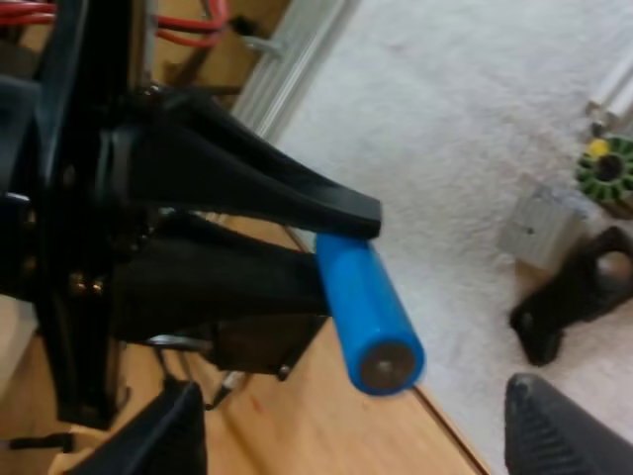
From where the picture was taken, point x=10, y=105 is about 6 in away.
Point x=260, y=429 lies at roughly 23 in from the camera.
The estimated distance from point x=10, y=105 to point x=231, y=407 is 20 in.
